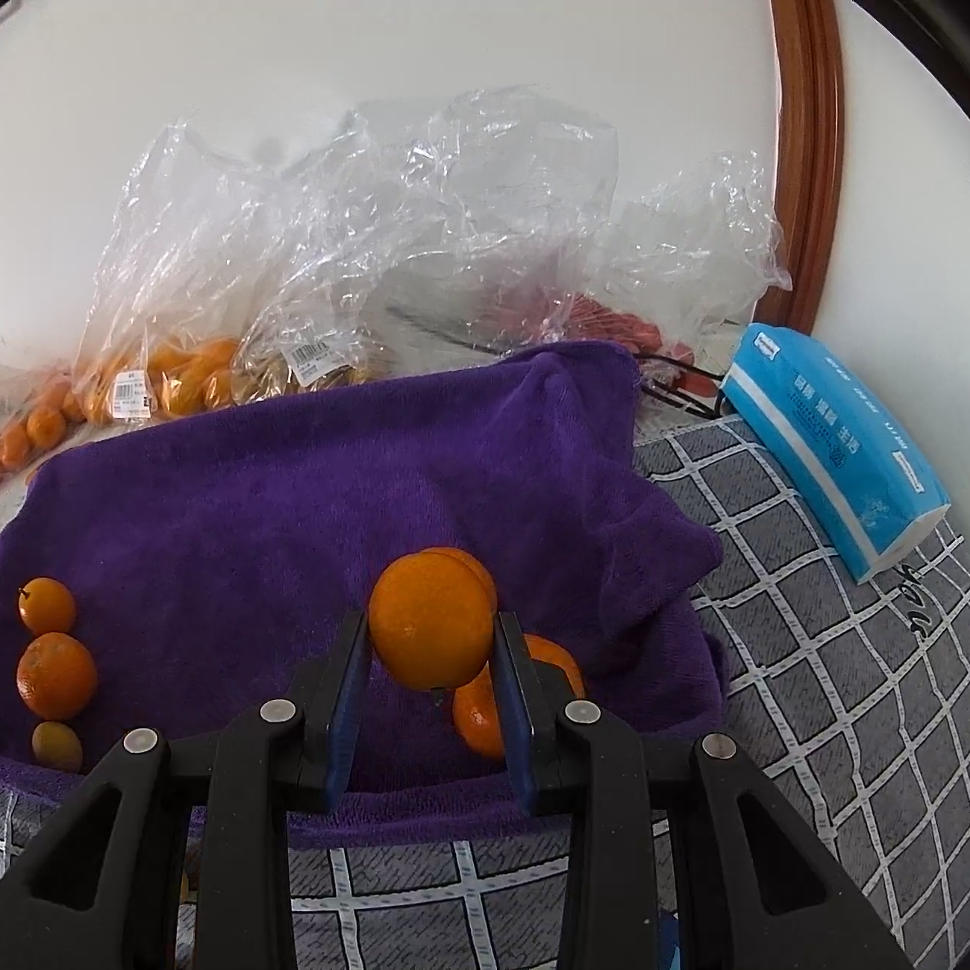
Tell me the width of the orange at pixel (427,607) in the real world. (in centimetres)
3 centimetres
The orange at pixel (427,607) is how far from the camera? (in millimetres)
104 millimetres
